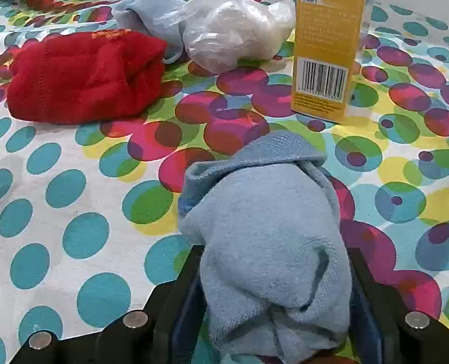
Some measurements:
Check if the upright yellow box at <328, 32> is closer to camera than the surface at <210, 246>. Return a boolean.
False

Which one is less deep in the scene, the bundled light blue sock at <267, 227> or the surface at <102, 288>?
The bundled light blue sock at <267, 227> is closer to the camera.

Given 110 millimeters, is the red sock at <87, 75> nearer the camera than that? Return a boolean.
False

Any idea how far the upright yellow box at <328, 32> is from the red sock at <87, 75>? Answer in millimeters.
Straight line: 132 millimeters.

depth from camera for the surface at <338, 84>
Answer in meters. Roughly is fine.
0.15 meters from the camera.

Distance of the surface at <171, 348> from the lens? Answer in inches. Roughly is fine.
It's about 3 inches away.

